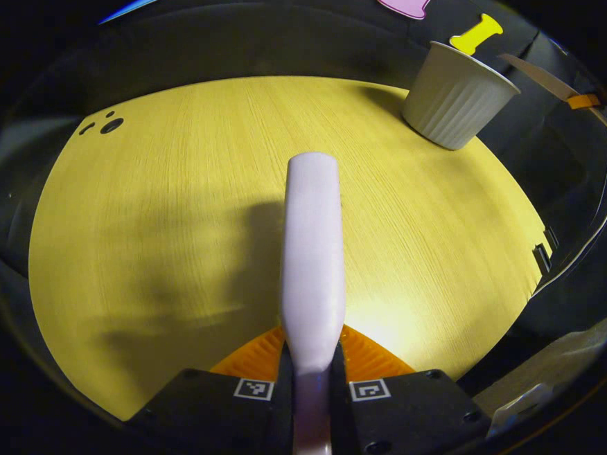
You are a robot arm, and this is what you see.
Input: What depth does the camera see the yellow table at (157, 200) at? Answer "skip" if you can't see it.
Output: 21.1 cm
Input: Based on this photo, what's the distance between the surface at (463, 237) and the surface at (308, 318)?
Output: 26.7 cm
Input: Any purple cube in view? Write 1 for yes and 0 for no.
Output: 0
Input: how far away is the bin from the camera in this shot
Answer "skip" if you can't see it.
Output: 24.7 cm
